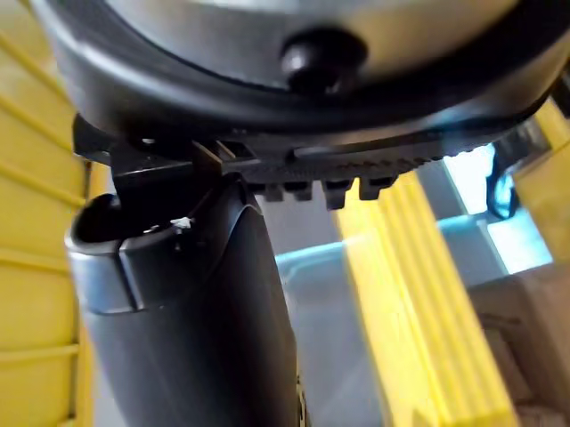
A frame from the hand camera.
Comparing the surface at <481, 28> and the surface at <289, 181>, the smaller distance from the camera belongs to the surface at <481, 28>.
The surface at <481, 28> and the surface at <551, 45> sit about 1.5cm from each other.
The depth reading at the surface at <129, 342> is 6.1cm.
